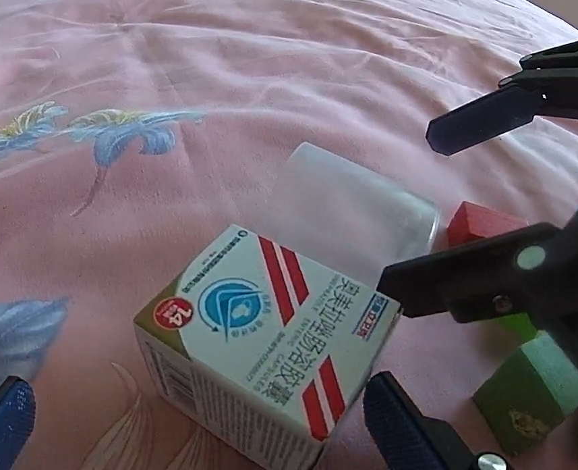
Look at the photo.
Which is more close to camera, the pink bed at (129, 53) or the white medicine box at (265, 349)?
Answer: white medicine box
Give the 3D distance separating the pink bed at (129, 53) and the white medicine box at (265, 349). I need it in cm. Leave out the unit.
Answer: 27
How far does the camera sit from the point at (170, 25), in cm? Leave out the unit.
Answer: 33
